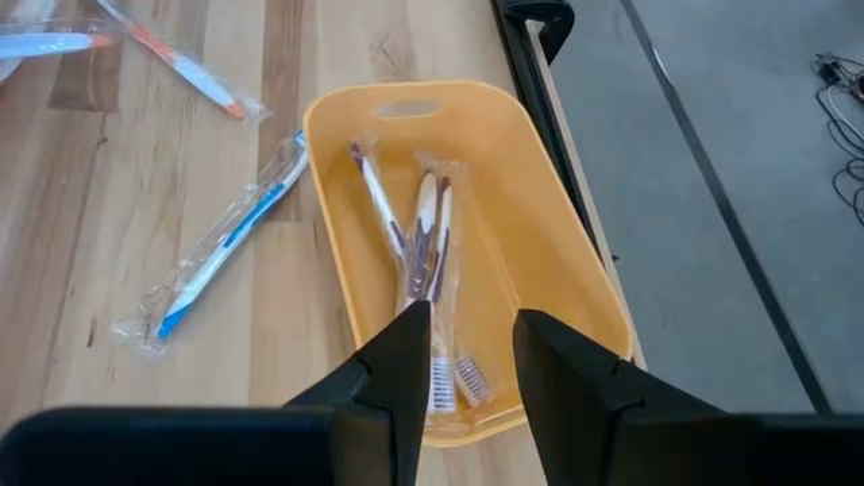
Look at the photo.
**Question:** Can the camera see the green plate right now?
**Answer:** no

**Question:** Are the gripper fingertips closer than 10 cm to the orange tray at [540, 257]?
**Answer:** no

